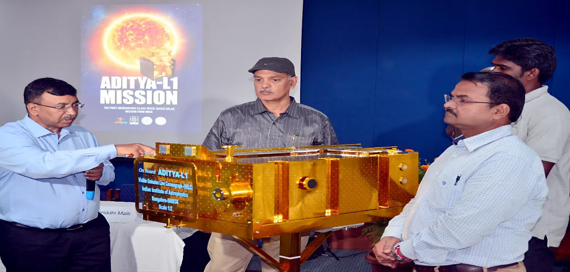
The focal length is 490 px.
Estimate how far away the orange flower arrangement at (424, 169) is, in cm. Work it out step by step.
Endpoints: (437, 157), (419, 182)
True span ~ 28.9 cm
Apparent span = sqrt((437 - 419)**2 + (182 - 157)**2) = 31 px
Distance from the camera = focal length * true span / apparent span = 490 * 28.9 / 31 = 456.8 cm
